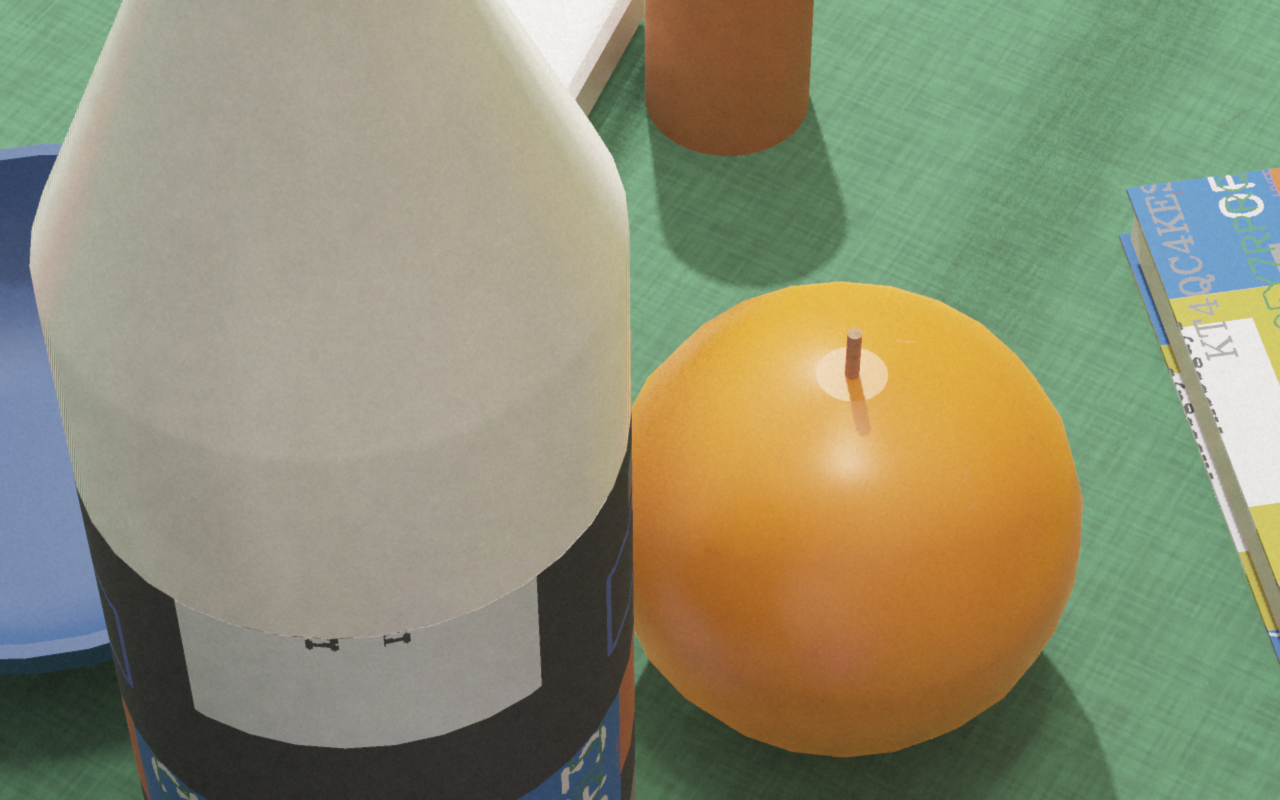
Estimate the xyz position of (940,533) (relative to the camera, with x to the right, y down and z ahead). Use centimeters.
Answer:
(4.9, 2.2, 52.8)

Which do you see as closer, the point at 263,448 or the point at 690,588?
the point at 263,448

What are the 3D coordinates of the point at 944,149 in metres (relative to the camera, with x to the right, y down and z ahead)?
(0.064, -0.053, 0.680)

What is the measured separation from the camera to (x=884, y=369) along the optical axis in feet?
1.765

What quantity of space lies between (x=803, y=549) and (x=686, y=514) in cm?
2.2

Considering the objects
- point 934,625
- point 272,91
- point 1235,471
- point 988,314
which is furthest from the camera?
point 988,314

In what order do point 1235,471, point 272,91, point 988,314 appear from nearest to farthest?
point 272,91, point 1235,471, point 988,314

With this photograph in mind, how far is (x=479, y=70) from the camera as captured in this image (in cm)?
37.7

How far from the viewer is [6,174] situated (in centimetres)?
63.4

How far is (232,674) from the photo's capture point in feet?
1.388

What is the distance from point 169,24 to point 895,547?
0.647ft

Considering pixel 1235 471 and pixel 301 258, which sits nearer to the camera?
pixel 301 258

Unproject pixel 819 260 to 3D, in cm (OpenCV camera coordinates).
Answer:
(3.7, -2.9, 66.0)

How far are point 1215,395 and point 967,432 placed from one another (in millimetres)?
99

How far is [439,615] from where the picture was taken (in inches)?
16.25

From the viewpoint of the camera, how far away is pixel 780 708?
0.542m

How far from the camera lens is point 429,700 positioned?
1.396 feet

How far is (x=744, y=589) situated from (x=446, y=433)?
15.2 cm

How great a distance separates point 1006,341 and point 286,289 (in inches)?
11.54

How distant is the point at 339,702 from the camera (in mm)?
423

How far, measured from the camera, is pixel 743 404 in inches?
21.14

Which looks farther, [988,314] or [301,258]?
[988,314]

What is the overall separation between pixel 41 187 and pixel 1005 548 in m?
0.217
